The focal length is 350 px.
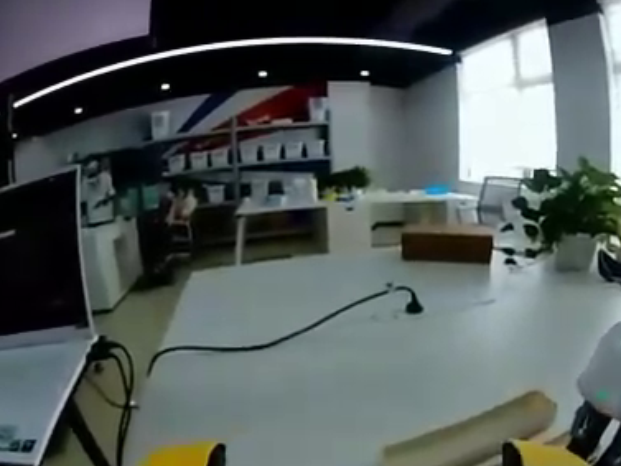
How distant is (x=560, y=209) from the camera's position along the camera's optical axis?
898 mm

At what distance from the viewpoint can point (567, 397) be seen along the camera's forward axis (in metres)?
0.34

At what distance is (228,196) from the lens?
6.19 m

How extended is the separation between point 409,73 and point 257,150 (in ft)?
10.51

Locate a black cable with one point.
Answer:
[284,335]

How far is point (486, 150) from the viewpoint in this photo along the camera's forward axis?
13.747 ft

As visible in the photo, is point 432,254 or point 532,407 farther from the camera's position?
point 432,254

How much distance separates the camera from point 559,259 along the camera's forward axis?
0.92 meters

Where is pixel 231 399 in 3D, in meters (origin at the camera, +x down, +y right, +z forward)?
(0.236, -0.125, 0.463)

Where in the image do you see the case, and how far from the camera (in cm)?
(468, 440), 31.2 cm

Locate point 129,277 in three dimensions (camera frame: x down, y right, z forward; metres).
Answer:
(0.495, -2.499, 4.284)

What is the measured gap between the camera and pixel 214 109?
5966 mm

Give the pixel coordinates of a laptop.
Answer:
[10, 284]

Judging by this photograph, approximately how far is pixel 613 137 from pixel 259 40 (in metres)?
4.46

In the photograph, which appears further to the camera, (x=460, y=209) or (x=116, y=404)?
(x=460, y=209)

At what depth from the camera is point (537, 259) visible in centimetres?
98.3

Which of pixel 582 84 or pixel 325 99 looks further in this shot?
pixel 325 99

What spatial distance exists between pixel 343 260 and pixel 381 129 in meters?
5.76

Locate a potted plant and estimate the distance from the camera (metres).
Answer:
(585, 209), 0.852 metres

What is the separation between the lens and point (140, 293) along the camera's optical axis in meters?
4.05

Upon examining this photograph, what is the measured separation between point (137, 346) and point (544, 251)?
2.91 meters
